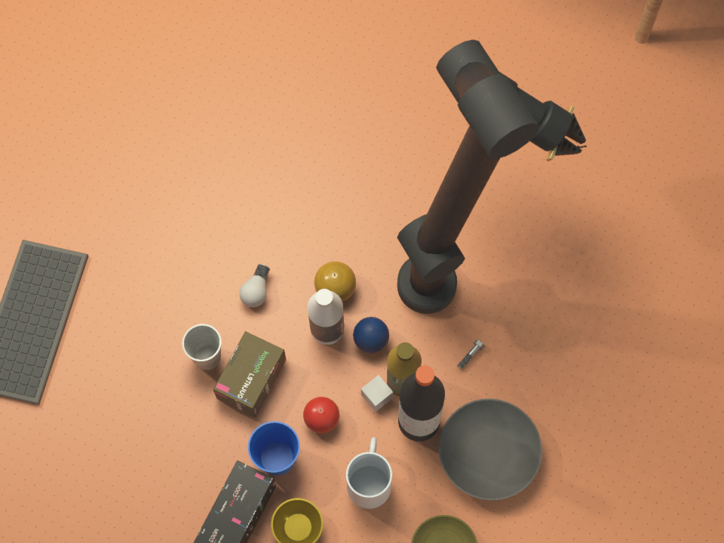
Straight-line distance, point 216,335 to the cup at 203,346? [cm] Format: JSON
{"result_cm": 8}
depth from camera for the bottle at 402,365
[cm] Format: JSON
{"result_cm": 233}
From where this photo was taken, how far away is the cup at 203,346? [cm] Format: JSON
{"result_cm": 250}
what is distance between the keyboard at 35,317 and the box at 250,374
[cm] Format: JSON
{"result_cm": 43}
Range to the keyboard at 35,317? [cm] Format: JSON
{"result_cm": 251}
